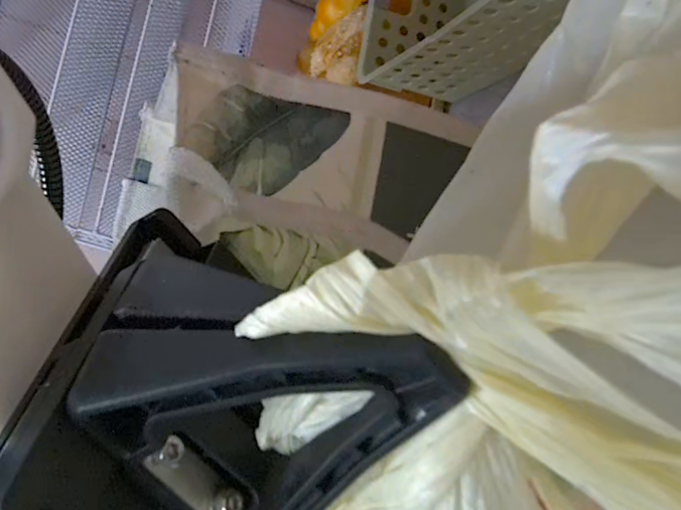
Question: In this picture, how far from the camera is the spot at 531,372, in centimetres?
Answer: 11.7 cm.

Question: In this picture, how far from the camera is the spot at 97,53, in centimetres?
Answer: 64.3 cm.

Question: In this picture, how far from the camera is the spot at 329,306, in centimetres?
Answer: 12.6 cm.

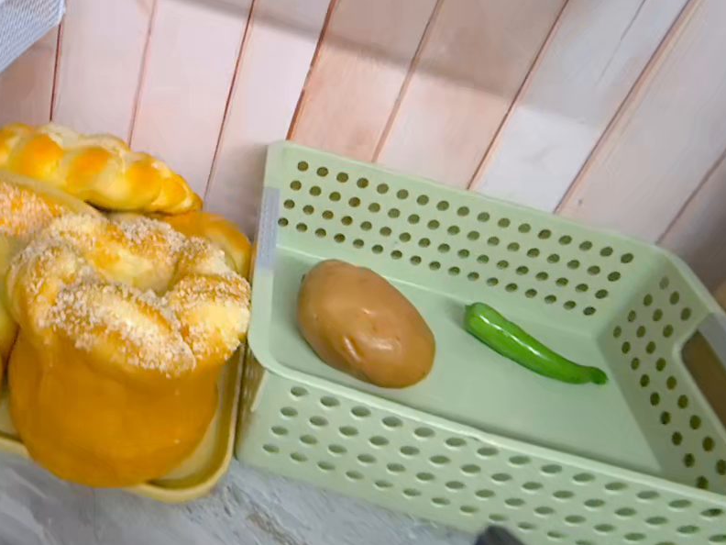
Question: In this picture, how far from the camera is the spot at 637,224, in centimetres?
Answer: 53.7 cm.

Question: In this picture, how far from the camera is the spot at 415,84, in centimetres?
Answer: 45.9 cm.

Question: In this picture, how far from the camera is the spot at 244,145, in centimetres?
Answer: 47.1 cm.

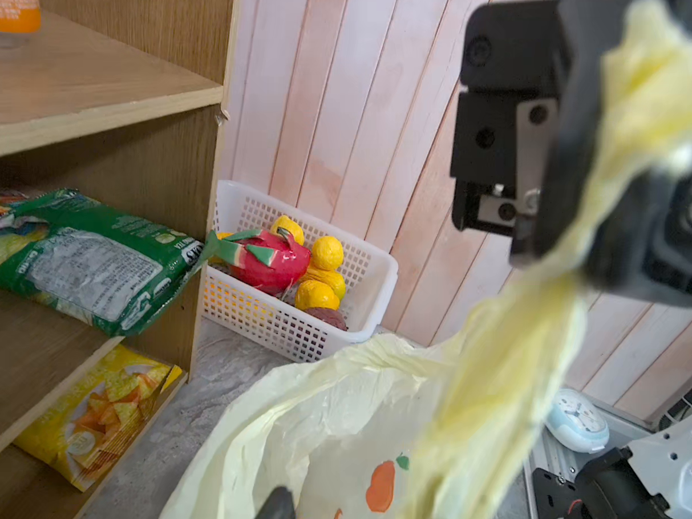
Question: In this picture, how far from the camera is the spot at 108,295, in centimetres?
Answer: 26.8 cm.

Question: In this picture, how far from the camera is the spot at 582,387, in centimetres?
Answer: 68.4 cm.

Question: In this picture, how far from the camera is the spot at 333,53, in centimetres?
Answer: 59.1 cm.

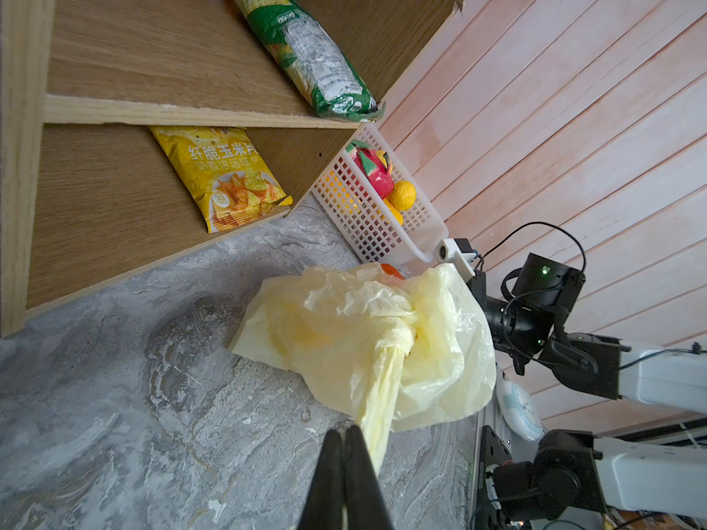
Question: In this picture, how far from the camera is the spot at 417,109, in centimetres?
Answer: 63.1 cm.

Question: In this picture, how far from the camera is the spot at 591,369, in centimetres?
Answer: 35.3 cm.

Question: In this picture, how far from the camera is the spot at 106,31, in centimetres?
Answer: 13.2 cm.

